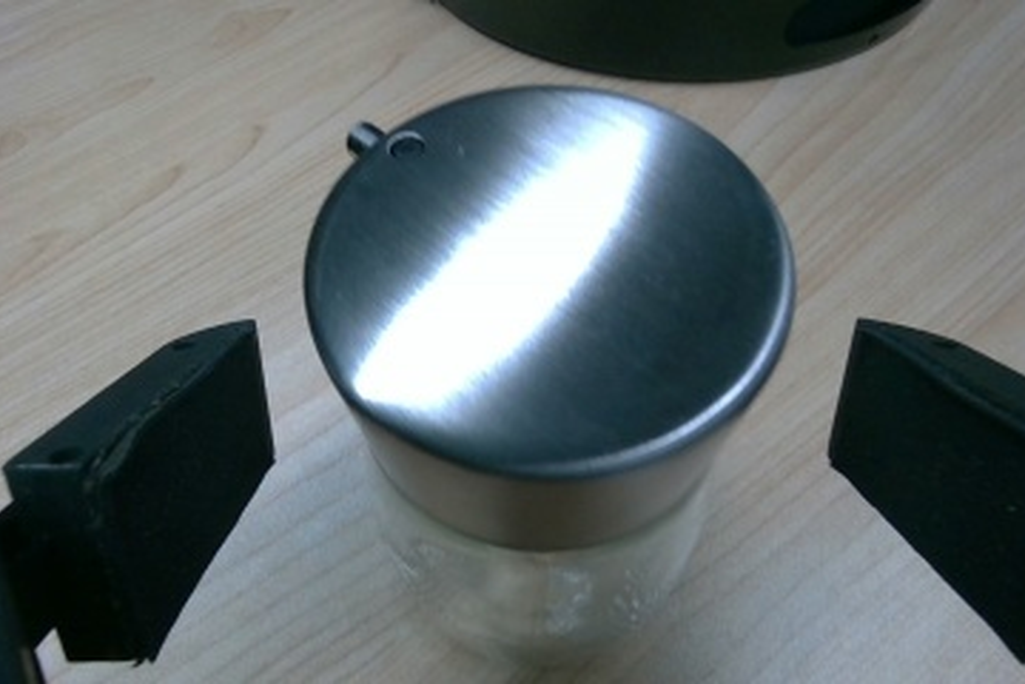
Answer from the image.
Jaw opening for the brushed metal lid seen at (550, 286)?
0.053 m
